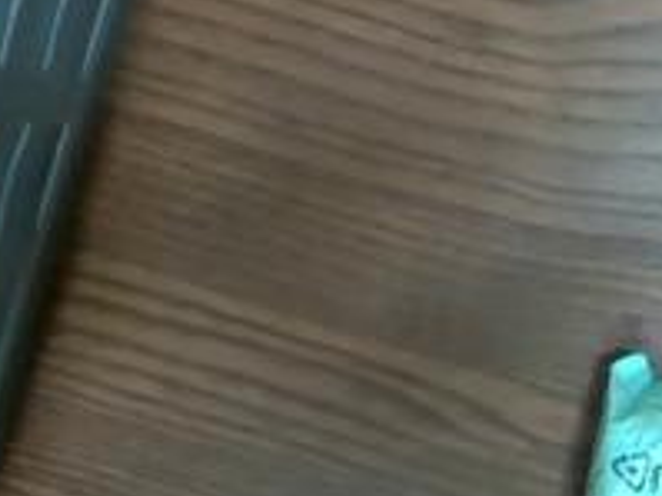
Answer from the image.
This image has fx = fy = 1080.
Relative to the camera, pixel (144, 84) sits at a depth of 30 centimetres.
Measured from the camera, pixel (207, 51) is 29 centimetres away.
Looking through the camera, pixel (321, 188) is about 29 centimetres away.
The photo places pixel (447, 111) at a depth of 28 centimetres.
